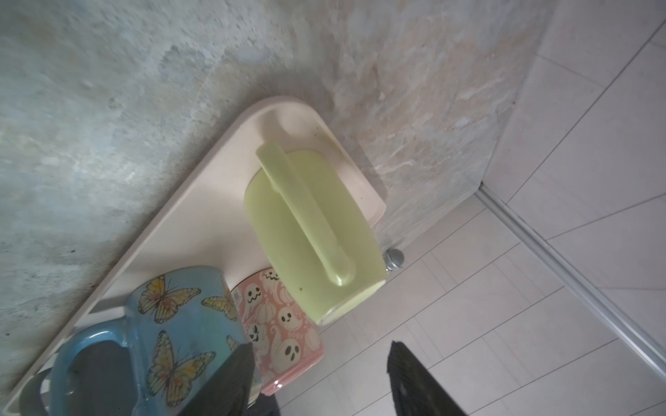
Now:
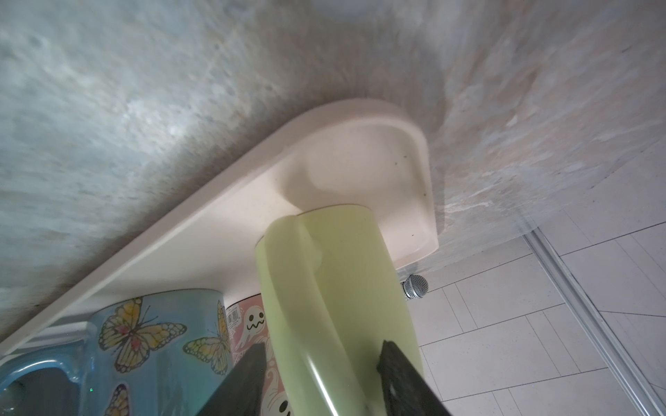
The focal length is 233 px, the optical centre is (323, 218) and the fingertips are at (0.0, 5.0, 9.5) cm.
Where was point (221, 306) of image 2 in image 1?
[224, 280]
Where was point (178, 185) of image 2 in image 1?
[186, 166]
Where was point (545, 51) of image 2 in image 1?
[371, 55]
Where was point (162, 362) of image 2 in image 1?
[188, 313]
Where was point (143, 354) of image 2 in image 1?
[173, 309]
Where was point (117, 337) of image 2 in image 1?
[151, 303]
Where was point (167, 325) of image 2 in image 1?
[186, 289]
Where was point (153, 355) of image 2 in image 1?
[180, 308]
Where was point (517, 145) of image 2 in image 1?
[399, 111]
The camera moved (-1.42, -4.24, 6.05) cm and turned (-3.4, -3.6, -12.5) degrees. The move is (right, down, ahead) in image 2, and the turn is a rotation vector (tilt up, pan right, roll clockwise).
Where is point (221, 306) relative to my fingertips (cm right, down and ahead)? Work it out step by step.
Match in image 1: (224, 280)
Lens distortion: small
Corrected for the turn = (224, 280) rotated by (3.4, 3.6, 12.5) degrees = (233, 244)
Disparity in y = 244 - 306 = -62 px
Pixels from centre = 244 - 218 = 26 px
Depth = (focal length * move down - pixels from centre * move ahead) / disparity = (233 * (-4.24) - 26 * 6.05) / (-62) = (-987.92 - 157.3) / (-62) = -1145.22 / (-62) = 18.5 cm
Right of the camera ~ -8.0 cm
Down from the camera ~ 6.5 cm
From the fingertips = (right, down, depth) - fingertips = (-8.0, 6.5, 18.5) - (0.0, 5.0, 9.5) = (-8.0, 1.5, 9.0) cm
Between the fingers? no
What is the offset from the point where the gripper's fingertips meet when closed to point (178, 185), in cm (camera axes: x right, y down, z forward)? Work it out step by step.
Match in image 1: (186, 166)
Lens distortion: small
Corrected for the turn = (186, 166) rotated by (3.4, 3.6, 12.5) degrees = (218, 127)
Disparity in y = 127 - 185 = -58 px
Pixels from centre = 127 - 218 = -91 px
Depth = (focal length * move down - pixels from centre * move ahead) / disparity = (233 * (-4.24) - (-91) * 6.05) / (-58) = (-987.92 - (-550.55)) / (-58) = -437.37 / (-58) = 7.5 cm
Right of the camera = (x - centre x) * depth / focal length = (178 - 323) * 7.5 / 233 = -4.7 cm
Down from the camera = (y - centre y) * depth / focal length = (185 - 218) * 7.5 / 233 = -1.1 cm
From the fingertips = (right, down, depth) - fingertips = (-4.7, -1.1, 7.5) - (0.0, 5.0, 9.5) = (-4.7, -6.1, -2.0) cm
Between the fingers? no
